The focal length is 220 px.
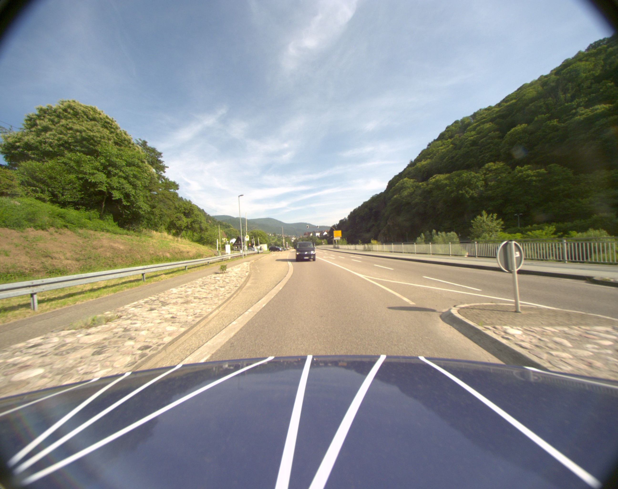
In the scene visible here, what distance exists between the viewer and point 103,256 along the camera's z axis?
19.5 m

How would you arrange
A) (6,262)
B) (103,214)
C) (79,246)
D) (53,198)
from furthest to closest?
(103,214)
(53,198)
(79,246)
(6,262)

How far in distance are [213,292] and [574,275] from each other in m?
13.6

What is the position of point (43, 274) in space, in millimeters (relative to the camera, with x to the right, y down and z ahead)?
(-17841, 1856, 14497)

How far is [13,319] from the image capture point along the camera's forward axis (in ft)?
16.8

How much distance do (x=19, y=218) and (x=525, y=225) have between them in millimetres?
118563

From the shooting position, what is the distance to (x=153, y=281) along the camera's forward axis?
10.3 metres

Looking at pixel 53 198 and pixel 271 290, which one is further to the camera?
pixel 53 198

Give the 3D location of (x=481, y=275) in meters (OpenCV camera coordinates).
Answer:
(7.99, 1.35, 10.15)

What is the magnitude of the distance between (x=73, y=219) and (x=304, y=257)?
71.9 ft

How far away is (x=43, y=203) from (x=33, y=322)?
88.0ft

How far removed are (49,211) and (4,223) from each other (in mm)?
5289

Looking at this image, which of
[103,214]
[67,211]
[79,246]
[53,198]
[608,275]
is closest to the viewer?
[608,275]

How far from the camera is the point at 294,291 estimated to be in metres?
7.99

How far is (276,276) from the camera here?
38.9 feet

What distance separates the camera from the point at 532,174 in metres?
74.3

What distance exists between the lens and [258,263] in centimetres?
2182

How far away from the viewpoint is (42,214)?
19.0 m

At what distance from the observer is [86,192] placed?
2538 centimetres

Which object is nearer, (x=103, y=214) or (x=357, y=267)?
(x=357, y=267)

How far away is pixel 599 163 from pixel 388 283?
119 m

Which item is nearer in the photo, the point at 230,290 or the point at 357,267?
the point at 230,290

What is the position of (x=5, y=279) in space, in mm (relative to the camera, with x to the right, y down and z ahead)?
(-17314, 1874, 12331)
